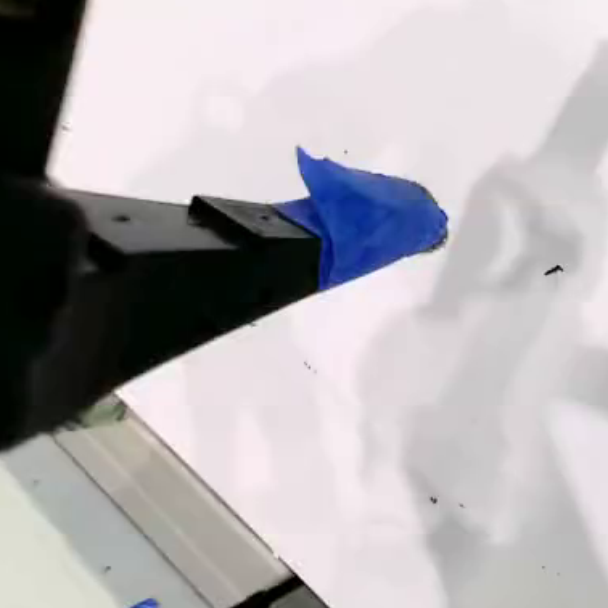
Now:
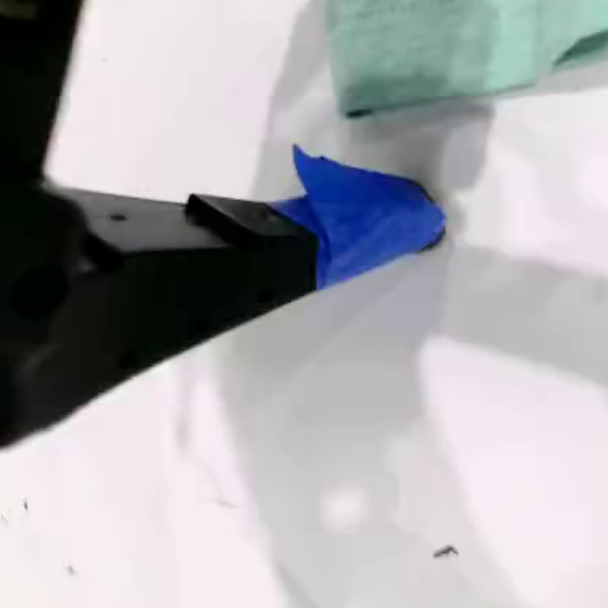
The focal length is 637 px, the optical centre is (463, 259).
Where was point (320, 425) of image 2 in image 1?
[468, 209]
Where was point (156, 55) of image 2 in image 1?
out of view
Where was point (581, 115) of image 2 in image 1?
out of view
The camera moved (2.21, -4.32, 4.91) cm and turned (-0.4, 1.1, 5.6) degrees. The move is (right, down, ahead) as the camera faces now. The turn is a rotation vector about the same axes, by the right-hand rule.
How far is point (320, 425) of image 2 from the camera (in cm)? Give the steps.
Match in image 1: (468, 209)
Lens distortion: small
Without the rotation = (468, 209) rotated by (0.4, -1.1, -5.6) degrees = (451, 205)
Parallax in y = 205 - 425 = -220 px
Pixels from centre = 205 - 259 = -54 px
Depth = (focal length × move down - pixels from centre × move ahead) / parallax = (637 × (-4.32) - (-54) × 4.91) / (-220) = (-2751.84 - (-265.14)) / (-220) = -2486.7 / (-220) = 11.3 cm
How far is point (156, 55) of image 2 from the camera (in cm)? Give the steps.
Match in image 1: out of view, so can't triangulate
Depth ≈ 12.8 cm
